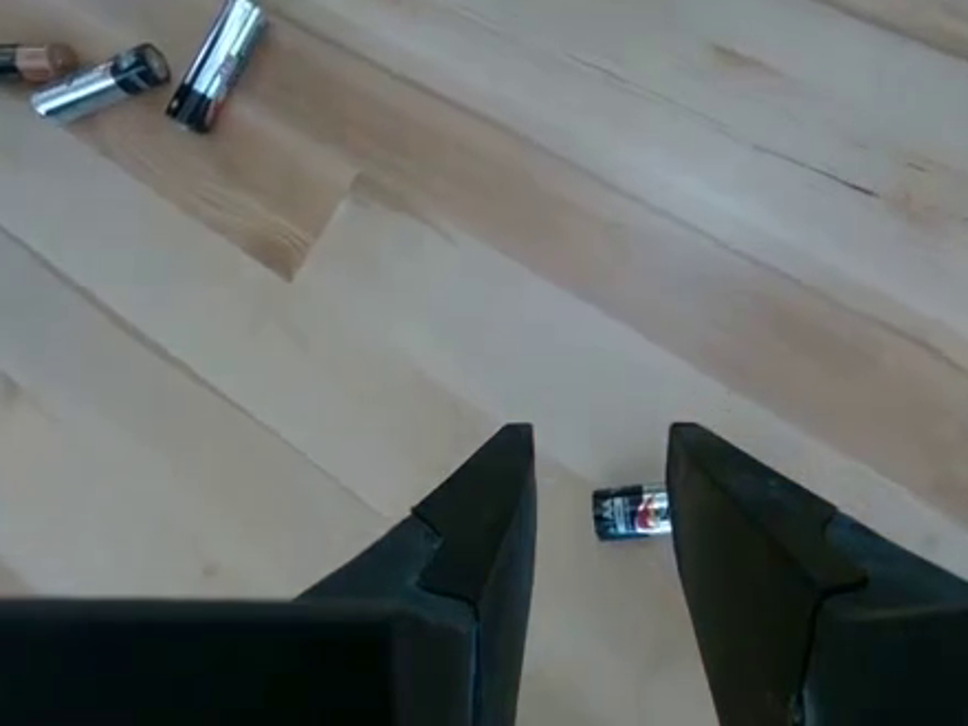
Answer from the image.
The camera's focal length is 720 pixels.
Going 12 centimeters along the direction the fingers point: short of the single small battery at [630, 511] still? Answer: No.
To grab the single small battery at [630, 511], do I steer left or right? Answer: Right.
